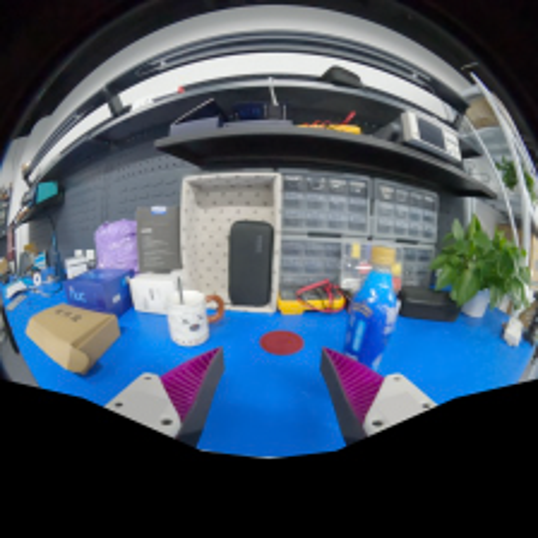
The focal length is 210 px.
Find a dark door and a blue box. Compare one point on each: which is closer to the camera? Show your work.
Dark door: at (236, 241), depth ≈ 50.0 cm
Blue box: at (99, 291), depth ≈ 38.0 cm
Compare the depths: 38.0 < 50.0
Answer: blue box
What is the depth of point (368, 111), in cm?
47.7
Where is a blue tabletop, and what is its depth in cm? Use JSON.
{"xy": [270, 409], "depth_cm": 23.9}
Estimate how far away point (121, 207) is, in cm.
75.5
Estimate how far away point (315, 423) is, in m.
0.209
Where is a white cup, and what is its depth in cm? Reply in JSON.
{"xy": [188, 320], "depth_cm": 35.5}
